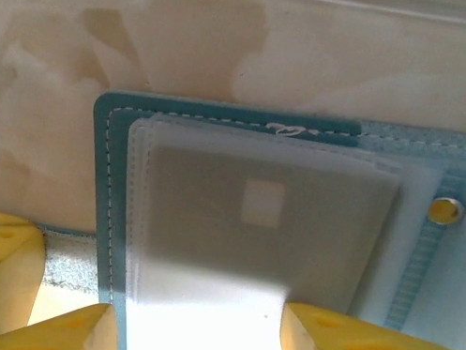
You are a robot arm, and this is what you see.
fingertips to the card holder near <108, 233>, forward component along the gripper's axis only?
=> 1.4 centimetres
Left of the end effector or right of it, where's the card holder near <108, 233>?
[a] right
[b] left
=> b
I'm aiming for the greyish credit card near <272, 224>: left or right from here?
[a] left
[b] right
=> b
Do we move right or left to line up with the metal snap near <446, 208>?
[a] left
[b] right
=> b
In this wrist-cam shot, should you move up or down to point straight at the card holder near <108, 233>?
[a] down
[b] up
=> b
